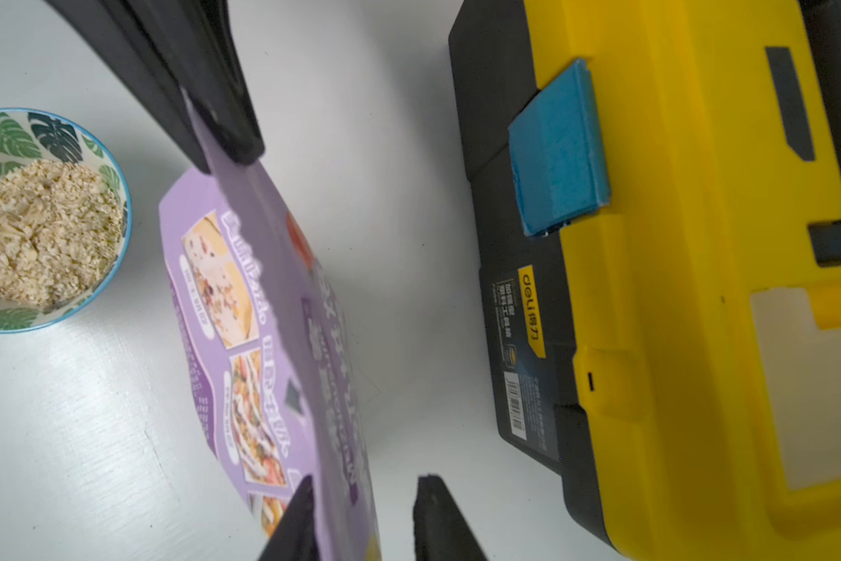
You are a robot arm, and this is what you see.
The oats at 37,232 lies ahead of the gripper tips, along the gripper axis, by 15 centimeters.
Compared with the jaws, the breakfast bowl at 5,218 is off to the left.
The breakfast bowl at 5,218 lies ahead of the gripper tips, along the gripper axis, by 15 centimeters.
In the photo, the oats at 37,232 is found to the left of the gripper.
